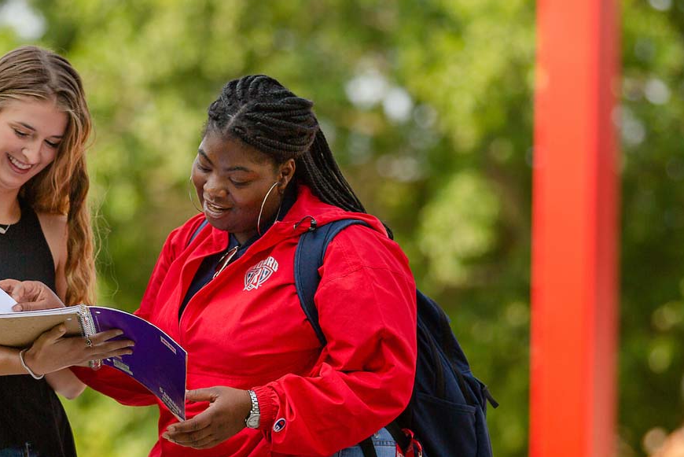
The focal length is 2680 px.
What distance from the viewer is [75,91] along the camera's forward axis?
15.5 ft

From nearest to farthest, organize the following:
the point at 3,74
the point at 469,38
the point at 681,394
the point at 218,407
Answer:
the point at 218,407, the point at 3,74, the point at 469,38, the point at 681,394

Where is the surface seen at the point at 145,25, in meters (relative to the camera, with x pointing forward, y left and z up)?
(20.88, 1.53, 1.58)

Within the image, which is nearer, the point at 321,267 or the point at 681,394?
the point at 321,267

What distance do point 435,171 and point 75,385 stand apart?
17.6 meters

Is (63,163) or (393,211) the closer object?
(63,163)

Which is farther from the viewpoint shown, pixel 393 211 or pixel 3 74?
pixel 393 211

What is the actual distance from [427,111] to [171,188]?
95.6 inches

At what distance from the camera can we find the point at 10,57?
467 centimetres

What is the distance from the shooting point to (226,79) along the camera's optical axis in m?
19.8

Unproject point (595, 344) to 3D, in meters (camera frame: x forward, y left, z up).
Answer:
(13.04, -1.24, -0.57)

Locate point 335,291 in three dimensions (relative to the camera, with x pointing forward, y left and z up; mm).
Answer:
(3982, 10, -93)

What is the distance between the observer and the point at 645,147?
21752 mm

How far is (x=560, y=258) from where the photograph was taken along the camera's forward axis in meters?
13.1

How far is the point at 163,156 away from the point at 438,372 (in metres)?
15.5

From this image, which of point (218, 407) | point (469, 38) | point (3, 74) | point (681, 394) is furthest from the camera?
point (681, 394)

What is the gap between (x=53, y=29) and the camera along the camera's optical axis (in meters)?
23.7

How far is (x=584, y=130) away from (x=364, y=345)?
30.8 ft

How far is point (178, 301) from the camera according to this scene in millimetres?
4439

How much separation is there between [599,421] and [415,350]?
9344 mm

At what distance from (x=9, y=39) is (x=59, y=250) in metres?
16.7

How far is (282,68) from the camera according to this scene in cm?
2004

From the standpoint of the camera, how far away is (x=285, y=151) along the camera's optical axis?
426 cm
